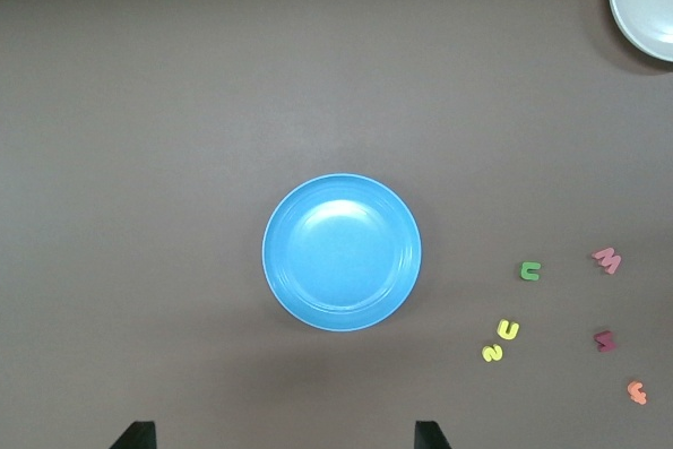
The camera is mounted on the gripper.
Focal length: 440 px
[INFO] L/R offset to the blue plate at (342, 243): Right by 4.5 cm.
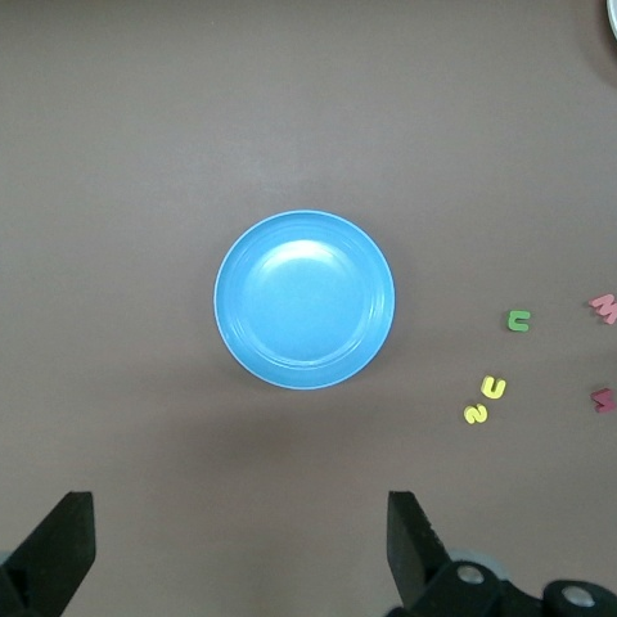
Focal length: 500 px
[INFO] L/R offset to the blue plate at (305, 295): Right by 4.5 cm.
